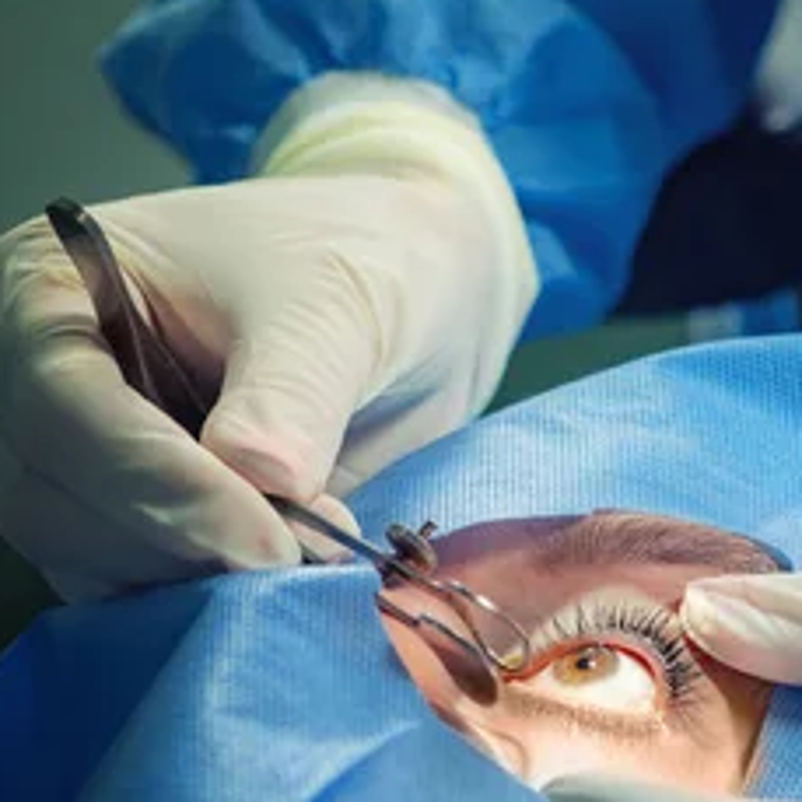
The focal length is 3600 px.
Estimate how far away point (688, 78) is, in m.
0.808
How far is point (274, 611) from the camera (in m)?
0.555
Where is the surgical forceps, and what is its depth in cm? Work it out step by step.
Position in the image: (194, 411)
Opposite edges: (47, 211), (520, 674)
Span in pixels = sqrt((520 - 47)^2 + (674 - 211)^2) = 662 px
Physical span ≈ 11.7 cm
Depth = focal length * physical span / span in pixels = 3600 * 11.7 / 662 = 63.6 cm
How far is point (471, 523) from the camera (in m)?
0.627
